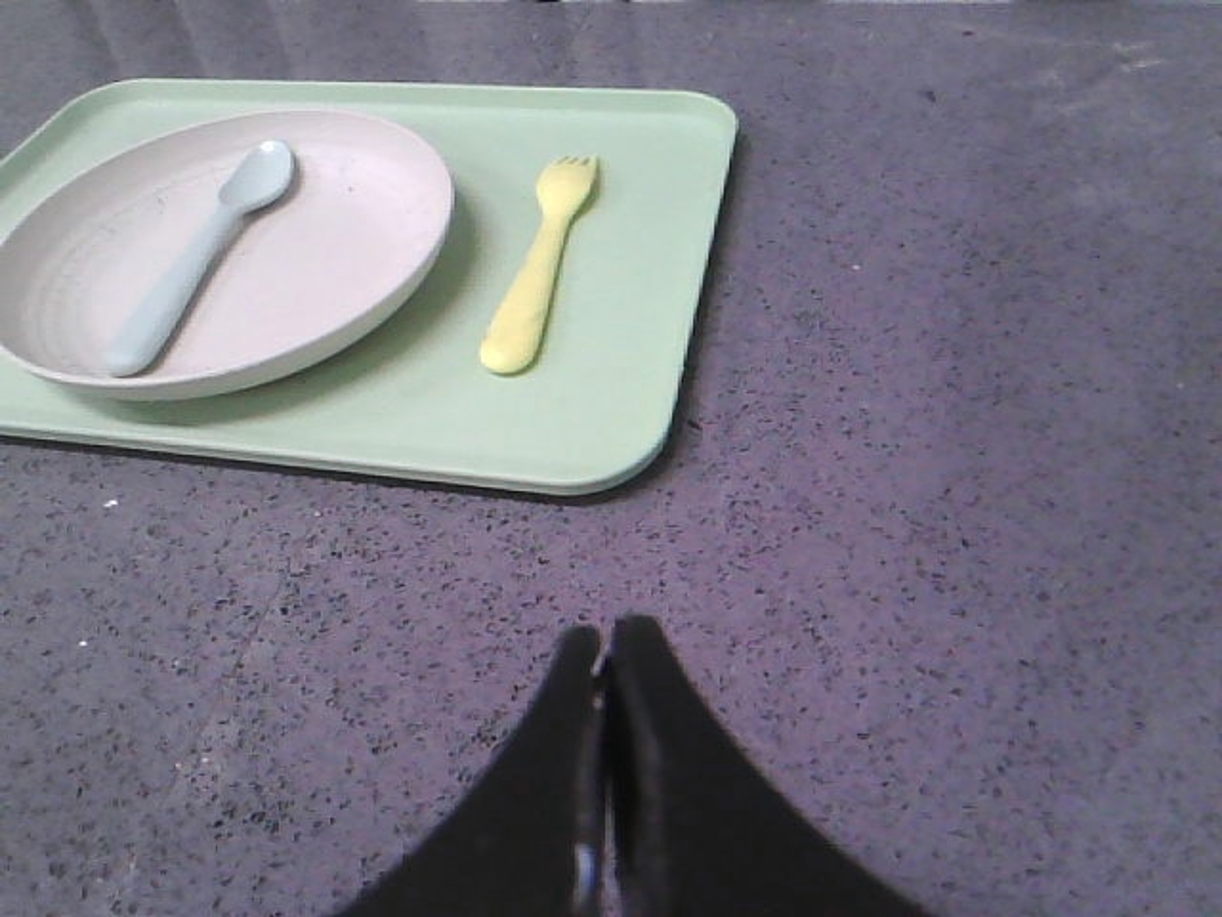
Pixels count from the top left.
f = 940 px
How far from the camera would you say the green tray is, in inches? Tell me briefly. Approximately 14.2 inches.
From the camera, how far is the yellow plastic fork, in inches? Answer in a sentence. That's 14.7 inches.
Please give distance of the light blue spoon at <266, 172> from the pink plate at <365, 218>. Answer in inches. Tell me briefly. Best guess: 2.5 inches.
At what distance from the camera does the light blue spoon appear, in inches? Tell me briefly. 18.2 inches from the camera.
